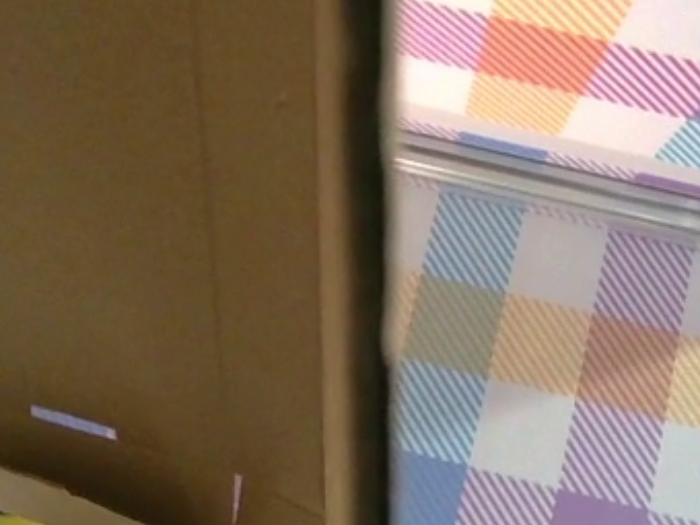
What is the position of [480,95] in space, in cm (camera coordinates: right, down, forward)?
(11.4, -14.5, 70.6)

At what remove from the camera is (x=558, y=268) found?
82.1cm

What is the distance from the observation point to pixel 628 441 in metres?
0.779

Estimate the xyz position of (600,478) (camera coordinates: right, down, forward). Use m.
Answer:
(0.242, 0.209, 0.772)

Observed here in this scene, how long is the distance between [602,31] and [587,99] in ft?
0.346

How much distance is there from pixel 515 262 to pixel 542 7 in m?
0.325

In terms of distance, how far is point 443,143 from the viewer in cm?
82.0

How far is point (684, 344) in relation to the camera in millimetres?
799

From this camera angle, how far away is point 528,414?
0.789m

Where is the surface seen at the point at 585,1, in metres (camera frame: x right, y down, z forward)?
(0.156, -0.173, 0.536)

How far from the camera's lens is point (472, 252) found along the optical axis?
0.828 metres

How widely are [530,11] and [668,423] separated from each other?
43.9cm

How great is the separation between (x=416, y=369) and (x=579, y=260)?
0.658ft

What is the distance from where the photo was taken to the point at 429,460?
78.2cm

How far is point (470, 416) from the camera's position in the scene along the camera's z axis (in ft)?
2.593

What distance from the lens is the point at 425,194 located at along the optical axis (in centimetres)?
84.4

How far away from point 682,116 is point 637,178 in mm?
144
